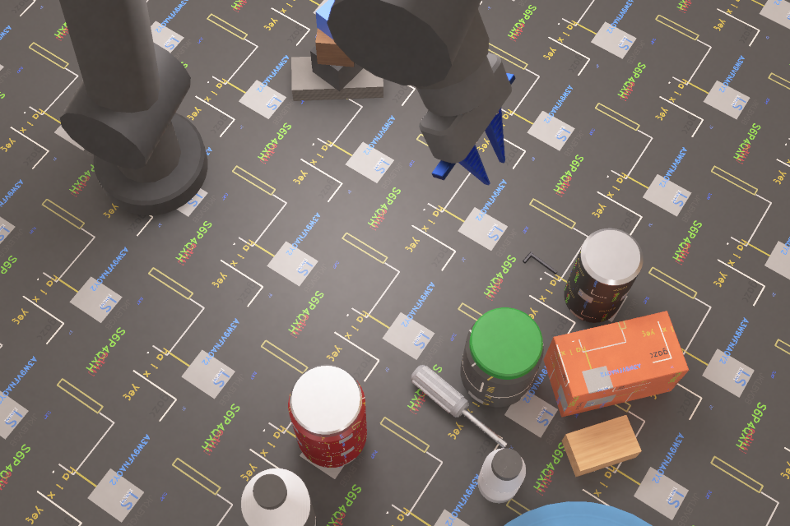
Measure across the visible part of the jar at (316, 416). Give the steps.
Real size ≈ 7.5 cm
Edges: (290, 418), (366, 414)
Apparent size = √((366 − 290)² + (418 − 414)²) = 76 px
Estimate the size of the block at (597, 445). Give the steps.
Real size ≈ 7.5 cm
Edges: (567, 456), (634, 434)
Apparent size = √((634 − 567)² + (456 − 434)²) = 71 px
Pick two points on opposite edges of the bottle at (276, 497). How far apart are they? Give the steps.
Real size ≈ 6.2 cm
Edges: (242, 497), (309, 497)
Apparent size = 309 − 242 = 67 px
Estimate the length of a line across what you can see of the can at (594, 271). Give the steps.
Real size ≈ 6.3 cm
Edges: (575, 262), (629, 289)
Apparent size = √((629 − 575)² + (289 − 262)²) = 60 px
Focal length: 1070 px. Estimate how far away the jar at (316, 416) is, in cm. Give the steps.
Depth = focal length × real size / apparent size = 1070 × 7.5 / 76 = 105.6 cm
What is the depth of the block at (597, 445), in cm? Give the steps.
Depth = focal length × real size / apparent size = 1070 × 7.5 / 71 = 113.0 cm
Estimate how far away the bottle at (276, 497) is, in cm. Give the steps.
Depth = focal length × real size / apparent size = 1070 × 6.2 / 67 = 99.0 cm
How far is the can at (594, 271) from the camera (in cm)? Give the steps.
Depth = focal length × real size / apparent size = 1070 × 6.3 / 60 = 112.3 cm
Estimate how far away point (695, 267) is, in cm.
125.1
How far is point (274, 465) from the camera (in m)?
1.15
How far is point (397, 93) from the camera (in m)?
1.34
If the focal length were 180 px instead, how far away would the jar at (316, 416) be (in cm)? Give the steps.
Depth = focal length × real size / apparent size = 180 × 7.5 / 76 = 17.8 cm
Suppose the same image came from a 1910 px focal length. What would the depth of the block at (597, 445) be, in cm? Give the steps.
Depth = focal length × real size / apparent size = 1910 × 7.5 / 71 = 201.8 cm
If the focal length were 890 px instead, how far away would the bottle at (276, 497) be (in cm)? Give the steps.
Depth = focal length × real size / apparent size = 890 × 6.2 / 67 = 82.4 cm
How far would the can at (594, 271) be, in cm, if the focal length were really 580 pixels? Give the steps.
Depth = focal length × real size / apparent size = 580 × 6.3 / 60 = 60.9 cm
